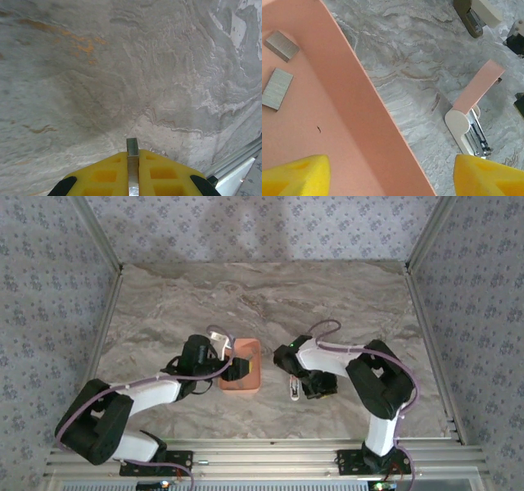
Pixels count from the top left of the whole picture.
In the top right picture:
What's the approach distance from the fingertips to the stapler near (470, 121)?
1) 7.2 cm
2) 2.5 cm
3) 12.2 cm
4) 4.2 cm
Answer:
3) 12.2 cm
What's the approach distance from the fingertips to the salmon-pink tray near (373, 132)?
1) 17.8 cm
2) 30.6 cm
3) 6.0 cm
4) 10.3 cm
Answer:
3) 6.0 cm
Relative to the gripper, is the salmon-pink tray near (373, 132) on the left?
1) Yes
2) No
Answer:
1) Yes
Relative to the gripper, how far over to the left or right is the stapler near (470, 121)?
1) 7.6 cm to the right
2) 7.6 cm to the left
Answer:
1) 7.6 cm to the right
